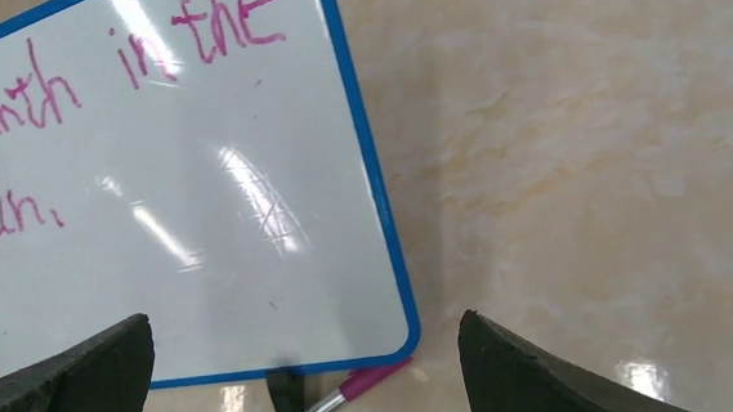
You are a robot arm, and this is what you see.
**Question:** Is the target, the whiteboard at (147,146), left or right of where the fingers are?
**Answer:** Left, I think.

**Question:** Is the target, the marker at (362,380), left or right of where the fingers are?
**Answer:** Right, I think.

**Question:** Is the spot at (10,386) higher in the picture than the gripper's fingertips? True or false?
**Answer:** False.

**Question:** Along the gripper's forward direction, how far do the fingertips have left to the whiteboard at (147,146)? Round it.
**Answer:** It's 5in.

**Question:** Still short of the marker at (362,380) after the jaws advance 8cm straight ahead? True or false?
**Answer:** False.

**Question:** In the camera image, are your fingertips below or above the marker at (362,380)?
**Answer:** In the camera image, the fingertips are above the marker at (362,380).

